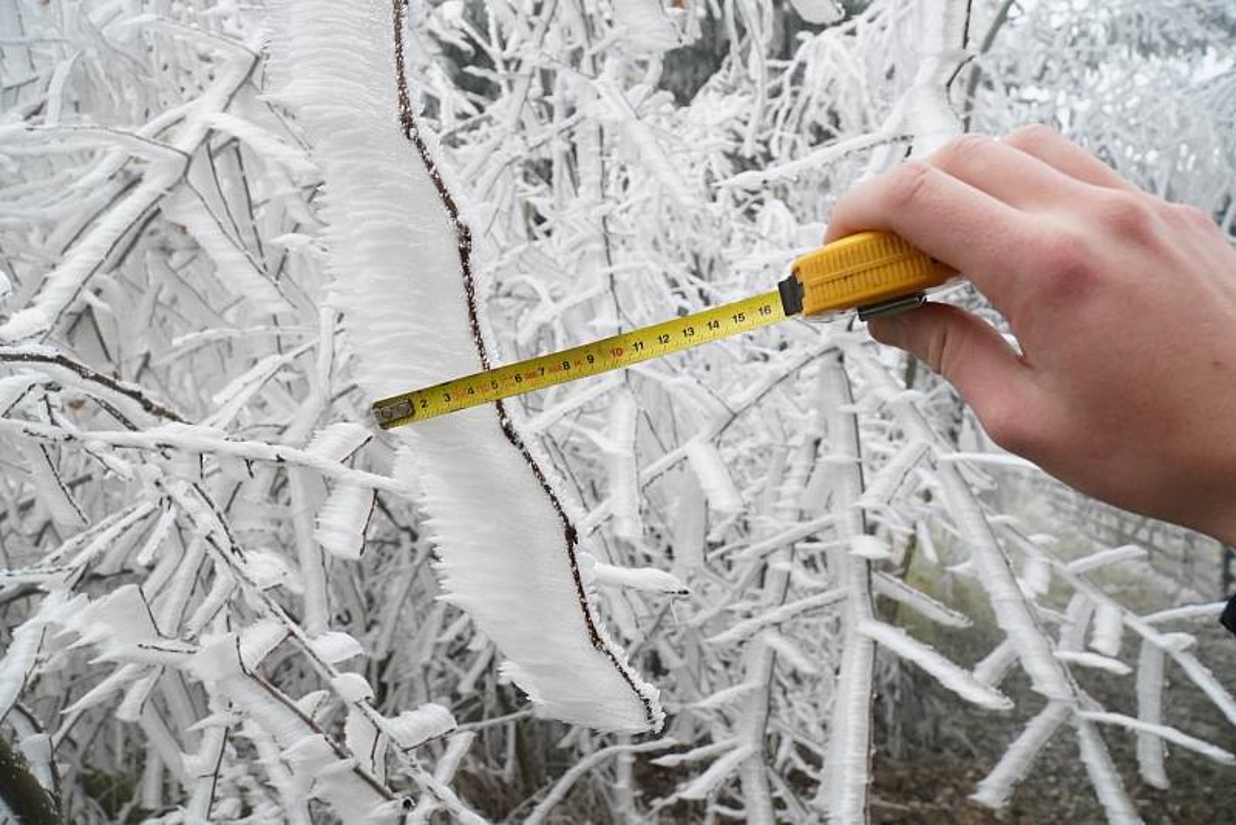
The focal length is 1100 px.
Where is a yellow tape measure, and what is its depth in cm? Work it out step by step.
Position in the image: (801, 292)
Opposite edges: (379, 417), (949, 269)
Size in pixels = sqrt((949 - 379)^2 + (417 - 269)^2) = 589 px
Real size ≈ 23.0 cm
Distance from the camera = focal length * real size / size in pixels = 1100 * 23.0 / 589 = 43.0 cm
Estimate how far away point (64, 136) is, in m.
0.564
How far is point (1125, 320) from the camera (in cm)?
36.7
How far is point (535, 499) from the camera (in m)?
0.405
